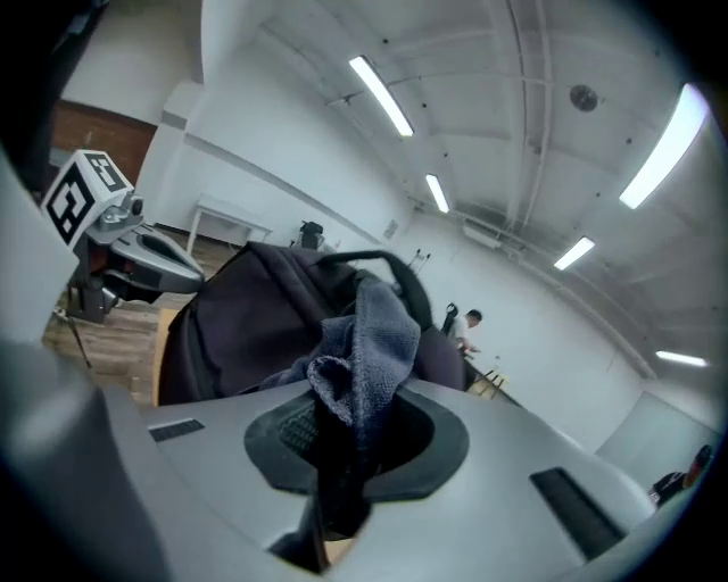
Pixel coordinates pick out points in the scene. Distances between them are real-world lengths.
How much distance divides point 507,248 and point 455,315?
2.60 metres

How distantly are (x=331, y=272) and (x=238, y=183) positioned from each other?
10.585 feet

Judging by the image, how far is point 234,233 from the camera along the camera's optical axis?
8.626 feet

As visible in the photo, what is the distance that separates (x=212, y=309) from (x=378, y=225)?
189.06 inches

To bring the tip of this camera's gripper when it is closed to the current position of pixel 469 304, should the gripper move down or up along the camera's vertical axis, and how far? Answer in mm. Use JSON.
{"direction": "down", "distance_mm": 336}

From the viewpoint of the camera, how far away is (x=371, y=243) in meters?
4.86

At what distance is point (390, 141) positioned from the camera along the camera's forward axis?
109.59 inches

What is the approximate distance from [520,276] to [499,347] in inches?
67.63

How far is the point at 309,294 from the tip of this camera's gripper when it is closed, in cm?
9.8

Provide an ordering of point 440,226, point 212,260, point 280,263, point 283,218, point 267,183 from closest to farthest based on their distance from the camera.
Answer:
point 280,263 < point 212,260 < point 267,183 < point 283,218 < point 440,226

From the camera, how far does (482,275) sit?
3751 mm

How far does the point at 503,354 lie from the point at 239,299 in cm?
475.5

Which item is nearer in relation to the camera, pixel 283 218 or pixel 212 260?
pixel 212 260

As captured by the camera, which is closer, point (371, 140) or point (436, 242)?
point (371, 140)

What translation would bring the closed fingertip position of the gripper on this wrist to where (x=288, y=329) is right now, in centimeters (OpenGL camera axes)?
(-6.3, 1.3, -5.2)

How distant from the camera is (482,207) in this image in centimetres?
335.6

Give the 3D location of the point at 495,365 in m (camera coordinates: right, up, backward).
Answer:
(2.117, -1.212, -2.164)

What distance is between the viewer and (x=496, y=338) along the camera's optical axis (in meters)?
3.30

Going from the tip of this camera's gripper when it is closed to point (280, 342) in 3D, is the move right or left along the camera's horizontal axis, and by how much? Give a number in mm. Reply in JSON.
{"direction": "left", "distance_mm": 69}

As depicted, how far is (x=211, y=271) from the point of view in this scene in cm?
181.9

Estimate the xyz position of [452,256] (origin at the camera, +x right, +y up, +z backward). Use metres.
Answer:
(2.491, 0.873, -4.319)

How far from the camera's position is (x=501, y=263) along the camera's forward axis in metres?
3.51

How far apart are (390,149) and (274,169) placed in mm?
2366

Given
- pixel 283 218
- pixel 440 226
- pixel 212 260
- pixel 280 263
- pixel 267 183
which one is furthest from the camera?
pixel 440 226

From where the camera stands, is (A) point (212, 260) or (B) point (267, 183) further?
(B) point (267, 183)

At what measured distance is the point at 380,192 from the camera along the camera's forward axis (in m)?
3.96

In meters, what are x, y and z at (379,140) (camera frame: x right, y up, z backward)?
(0.386, 3.023, -2.865)
